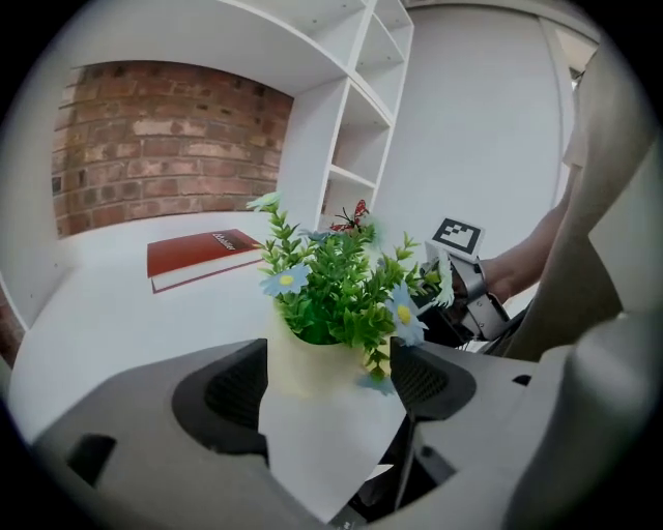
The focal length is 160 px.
Question: How distant is the surface at (474, 305) from the surface at (213, 264)? A rough figure will do. Reply in plain English.
Answer: From the surface at (213, 264) to the surface at (474, 305) it is 42cm.

Question: Can you estimate how far the surface at (327, 203) is from the surface at (280, 173)? A rough figure will do. Reply in plain English.
Answer: Taking depth into account, the surface at (280, 173) and the surface at (327, 203) are 28cm apart.

Question: Give the 3D distance separating the surface at (371, 400) and the surface at (250, 365). A rough figure will do. Reply in plain English.
Answer: Between the surface at (371, 400) and the surface at (250, 365), the distance is 16cm.

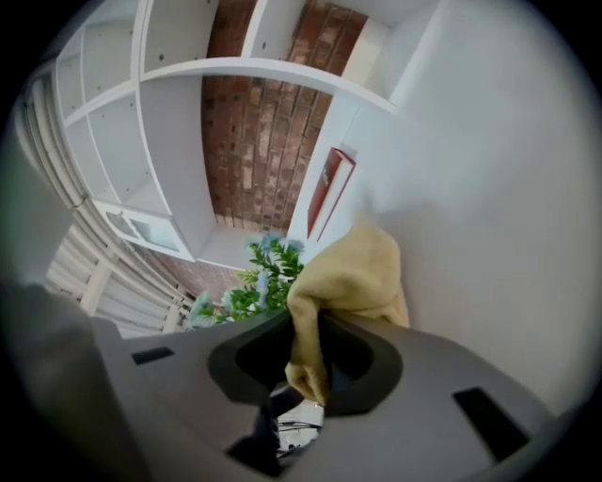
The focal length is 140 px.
Question: How distant is the surface at (365, 211) from the surface at (372, 195)? A rough figure will do. Reply in plain English.
Answer: From the surface at (372, 195) to the surface at (365, 211) it is 3cm.

Question: Can you estimate how far the surface at (266, 197) is from the surface at (422, 151)? A rough figure will do. Reply in plain English.
Answer: Taking depth into account, the surface at (422, 151) and the surface at (266, 197) are 67cm apart.

Question: Give the 3D distance separating the surface at (415, 153) and the surface at (328, 288). A rough figure will do. Reply in plain English.
Answer: Between the surface at (415, 153) and the surface at (328, 288), the distance is 18cm.

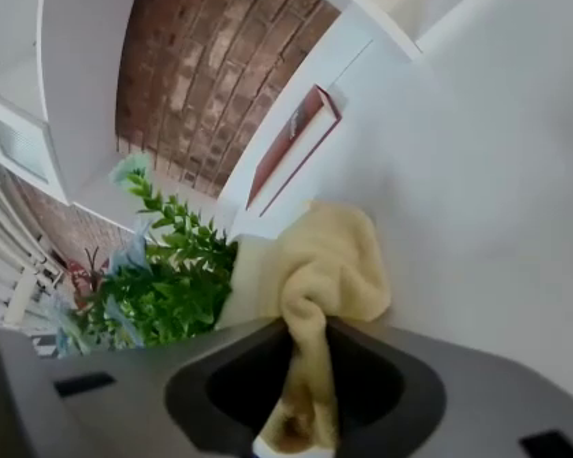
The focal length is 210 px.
Question: How distant is the surface at (264, 84) from the surface at (242, 75)? A rough figure will do. Reply in plain English.
Answer: From the surface at (242, 75) to the surface at (264, 84) it is 6cm.

Question: Can you estimate how far the surface at (220, 211) is from the surface at (490, 220)? A rough figure will do. Reply in plain English.
Answer: Taking depth into account, the surface at (490, 220) and the surface at (220, 211) are 77cm apart.

Question: Give the 3D distance separating the surface at (323, 330) and the surface at (458, 323). A rough figure will do. Reply in plain English.
Answer: Between the surface at (323, 330) and the surface at (458, 323), the distance is 7cm.

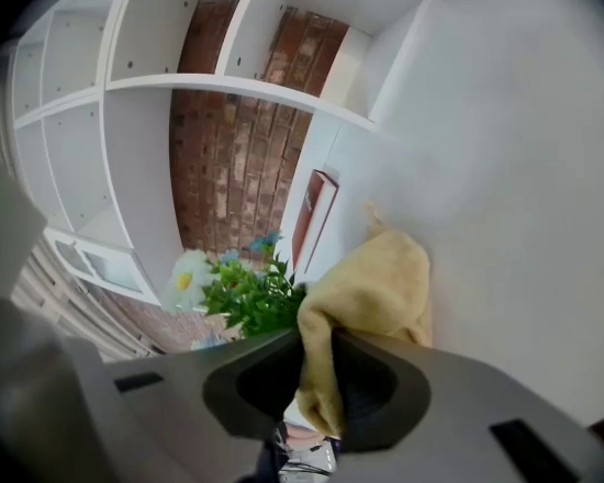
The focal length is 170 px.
Question: How distant is the surface at (166, 281) from the surface at (453, 322)? A rough figure will do. Reply in plain English.
Answer: From the surface at (453, 322) to the surface at (166, 281) it is 83cm.

Question: Can you estimate how far the surface at (297, 157) is from the surface at (269, 155)? A rough figure will do. Reply in plain English.
Answer: Taking depth into account, the surface at (269, 155) and the surface at (297, 157) are 9cm apart.

Question: Give the 3D distance separating the surface at (324, 160) and the surface at (334, 298). A rough figure will do. Reply in plain English.
Answer: Between the surface at (324, 160) and the surface at (334, 298), the distance is 47cm.

